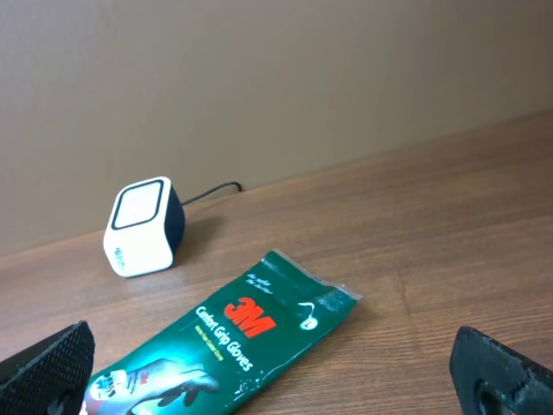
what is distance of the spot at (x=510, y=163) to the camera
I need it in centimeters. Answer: 46 centimeters.
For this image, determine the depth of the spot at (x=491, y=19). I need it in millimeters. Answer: 503 millimeters.
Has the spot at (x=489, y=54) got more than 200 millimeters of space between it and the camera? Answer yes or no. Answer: Yes.
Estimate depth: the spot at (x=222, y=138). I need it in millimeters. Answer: 595 millimeters.
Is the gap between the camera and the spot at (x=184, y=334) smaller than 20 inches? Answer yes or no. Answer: Yes.
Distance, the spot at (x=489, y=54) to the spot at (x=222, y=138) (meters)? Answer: 0.41 meters.
